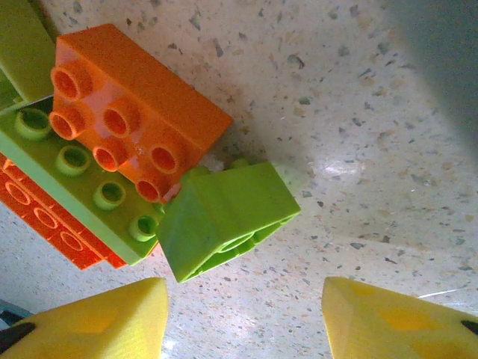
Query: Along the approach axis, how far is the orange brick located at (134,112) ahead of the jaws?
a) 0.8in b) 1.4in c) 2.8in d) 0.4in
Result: d
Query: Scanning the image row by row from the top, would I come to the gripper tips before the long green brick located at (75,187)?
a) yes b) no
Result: b
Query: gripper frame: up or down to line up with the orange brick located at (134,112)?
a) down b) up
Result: b
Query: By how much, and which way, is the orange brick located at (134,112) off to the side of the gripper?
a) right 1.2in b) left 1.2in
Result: b
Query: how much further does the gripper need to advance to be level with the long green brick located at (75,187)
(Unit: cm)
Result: 1.6cm.
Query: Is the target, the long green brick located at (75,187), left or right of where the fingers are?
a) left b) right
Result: a
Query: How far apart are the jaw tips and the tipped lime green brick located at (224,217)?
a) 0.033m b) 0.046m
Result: a
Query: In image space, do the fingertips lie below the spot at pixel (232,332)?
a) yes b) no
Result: b
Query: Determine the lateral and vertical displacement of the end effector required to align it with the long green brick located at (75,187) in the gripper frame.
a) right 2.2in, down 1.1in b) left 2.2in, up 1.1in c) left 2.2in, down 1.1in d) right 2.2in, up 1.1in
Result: b
